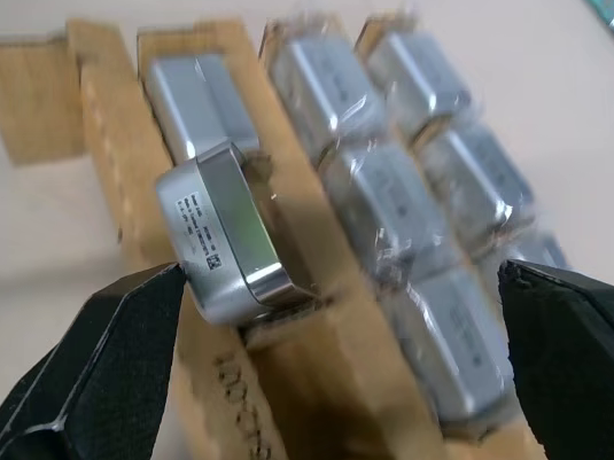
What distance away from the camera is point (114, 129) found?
13.5 centimetres

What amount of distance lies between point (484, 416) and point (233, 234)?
0.285 ft

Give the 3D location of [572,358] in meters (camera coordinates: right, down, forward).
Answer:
(0.042, 0.020, 0.071)

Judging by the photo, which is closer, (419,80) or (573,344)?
(573,344)

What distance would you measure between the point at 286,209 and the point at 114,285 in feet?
0.238

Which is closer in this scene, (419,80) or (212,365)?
(212,365)

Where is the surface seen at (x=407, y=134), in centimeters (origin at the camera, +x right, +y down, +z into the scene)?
(3.9, -3.7, 17.9)

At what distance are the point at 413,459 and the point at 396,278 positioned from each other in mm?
50

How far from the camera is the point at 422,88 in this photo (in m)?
0.179

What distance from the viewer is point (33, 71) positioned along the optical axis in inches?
5.13

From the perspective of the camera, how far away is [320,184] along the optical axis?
155 millimetres

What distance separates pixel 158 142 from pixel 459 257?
101 millimetres

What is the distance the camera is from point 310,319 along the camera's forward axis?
12.4cm

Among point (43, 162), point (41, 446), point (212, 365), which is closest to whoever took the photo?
point (41, 446)

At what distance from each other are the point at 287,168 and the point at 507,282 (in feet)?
0.266

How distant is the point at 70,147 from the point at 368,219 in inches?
4.16

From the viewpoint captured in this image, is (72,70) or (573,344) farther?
(72,70)

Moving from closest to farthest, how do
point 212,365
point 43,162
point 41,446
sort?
point 41,446 → point 212,365 → point 43,162

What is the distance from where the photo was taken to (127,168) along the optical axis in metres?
0.132

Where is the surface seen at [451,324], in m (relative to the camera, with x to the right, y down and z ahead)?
(0.042, 0.028, 0.133)

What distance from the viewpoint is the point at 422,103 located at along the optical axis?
17.7 centimetres

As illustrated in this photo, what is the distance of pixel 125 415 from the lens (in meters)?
0.067

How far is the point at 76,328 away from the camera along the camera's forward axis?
6.7 centimetres
